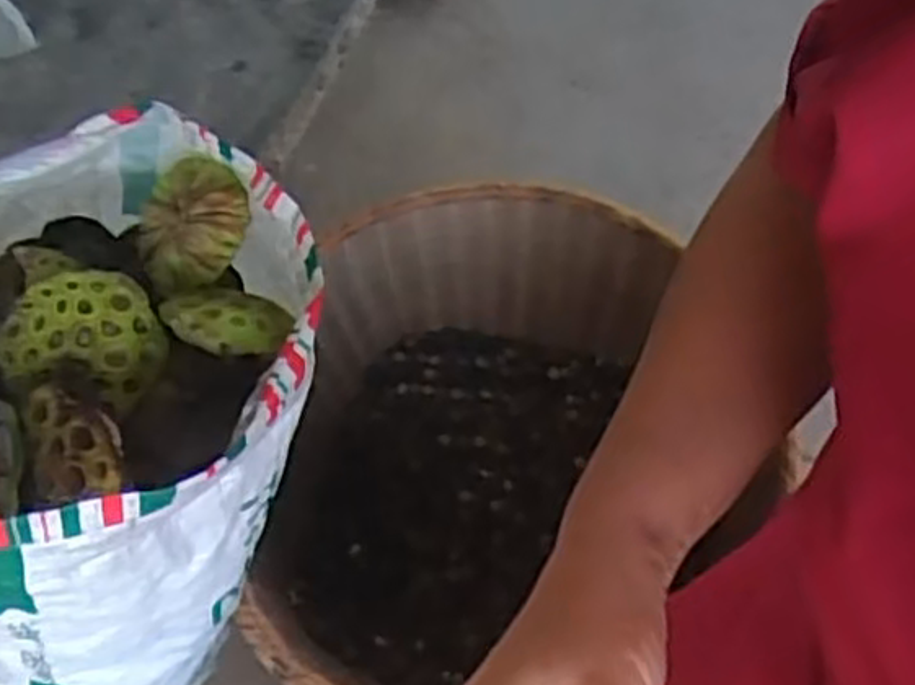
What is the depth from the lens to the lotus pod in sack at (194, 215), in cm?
79.5
